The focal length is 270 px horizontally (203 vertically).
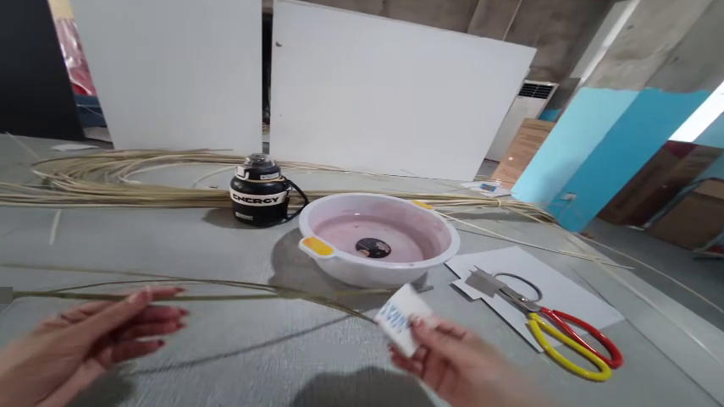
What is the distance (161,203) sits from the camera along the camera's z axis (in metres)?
0.598

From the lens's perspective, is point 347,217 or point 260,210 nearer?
point 260,210

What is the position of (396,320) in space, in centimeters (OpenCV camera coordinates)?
(3.0, 13.5, 23.6)

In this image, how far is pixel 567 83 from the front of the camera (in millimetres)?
5814

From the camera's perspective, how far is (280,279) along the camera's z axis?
436mm

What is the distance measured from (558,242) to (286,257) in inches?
27.45

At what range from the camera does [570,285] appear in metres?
0.545

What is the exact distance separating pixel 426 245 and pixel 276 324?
0.320m

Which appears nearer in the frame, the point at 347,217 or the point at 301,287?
the point at 301,287

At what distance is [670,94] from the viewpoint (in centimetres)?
189.3

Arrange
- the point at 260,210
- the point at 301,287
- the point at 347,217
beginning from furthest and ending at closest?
the point at 347,217
the point at 260,210
the point at 301,287

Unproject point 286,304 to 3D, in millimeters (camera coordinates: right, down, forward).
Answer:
(-110, 194, 391)

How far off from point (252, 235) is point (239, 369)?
1.046 feet

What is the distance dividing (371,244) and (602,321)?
44.1 centimetres

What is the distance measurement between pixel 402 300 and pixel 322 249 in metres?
0.163

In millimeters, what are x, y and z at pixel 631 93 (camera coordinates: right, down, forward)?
(1946, -1049, 1911)

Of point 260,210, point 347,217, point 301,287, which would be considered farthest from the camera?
point 347,217

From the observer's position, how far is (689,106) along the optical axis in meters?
1.981

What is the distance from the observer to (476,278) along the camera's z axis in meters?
0.501

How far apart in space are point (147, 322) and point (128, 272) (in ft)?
0.827

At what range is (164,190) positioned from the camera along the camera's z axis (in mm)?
590

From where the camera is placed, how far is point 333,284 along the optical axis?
0.437 m
